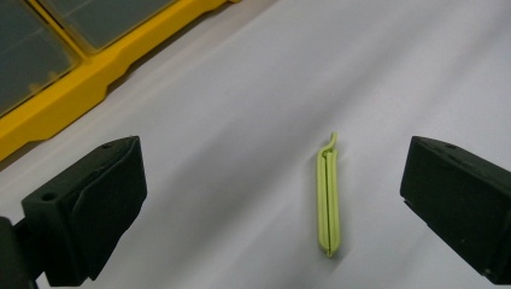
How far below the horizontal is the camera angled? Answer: Roughly 61 deg
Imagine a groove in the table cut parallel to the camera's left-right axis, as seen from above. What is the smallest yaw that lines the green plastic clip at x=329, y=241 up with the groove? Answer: Roughly 84 deg
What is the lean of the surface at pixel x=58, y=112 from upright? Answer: Roughly 1 deg
